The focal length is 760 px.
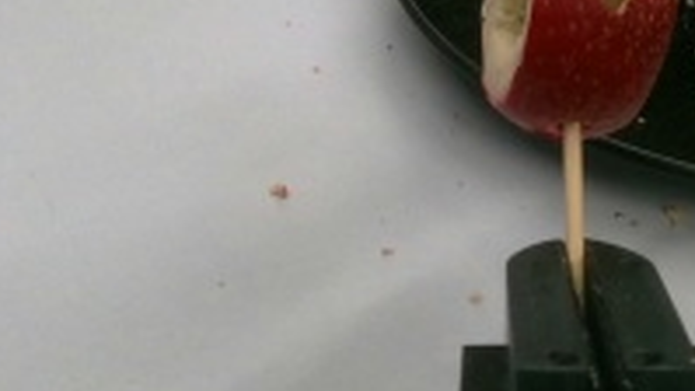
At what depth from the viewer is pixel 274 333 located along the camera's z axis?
0.16 meters

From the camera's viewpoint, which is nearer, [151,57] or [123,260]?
[123,260]

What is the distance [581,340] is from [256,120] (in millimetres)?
144

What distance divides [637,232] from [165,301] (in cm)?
11.0

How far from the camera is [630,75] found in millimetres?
90

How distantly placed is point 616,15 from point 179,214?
12.6 centimetres

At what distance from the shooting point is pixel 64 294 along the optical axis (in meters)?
0.17

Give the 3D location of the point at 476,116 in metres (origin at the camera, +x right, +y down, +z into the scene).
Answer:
(0.036, -0.022, 0.208)

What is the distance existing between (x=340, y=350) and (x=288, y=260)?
0.091 ft

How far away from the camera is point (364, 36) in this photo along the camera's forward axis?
0.23 m

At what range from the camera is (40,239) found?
0.19m

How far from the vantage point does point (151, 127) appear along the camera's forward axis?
0.21m

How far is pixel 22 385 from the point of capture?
0.525 ft

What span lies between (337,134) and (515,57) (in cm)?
11.3

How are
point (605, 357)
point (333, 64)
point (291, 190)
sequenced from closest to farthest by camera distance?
point (605, 357), point (291, 190), point (333, 64)

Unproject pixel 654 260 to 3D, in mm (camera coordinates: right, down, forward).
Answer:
(73, 15, 170)

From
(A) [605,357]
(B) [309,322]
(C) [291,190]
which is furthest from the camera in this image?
(C) [291,190]

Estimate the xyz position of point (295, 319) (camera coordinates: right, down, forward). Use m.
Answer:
(-0.011, 0.027, 0.166)

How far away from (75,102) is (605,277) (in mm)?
167

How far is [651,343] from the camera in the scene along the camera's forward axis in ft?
0.25

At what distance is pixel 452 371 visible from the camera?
0.15 m

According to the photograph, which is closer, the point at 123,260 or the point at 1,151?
the point at 123,260

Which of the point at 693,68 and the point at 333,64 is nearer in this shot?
the point at 693,68
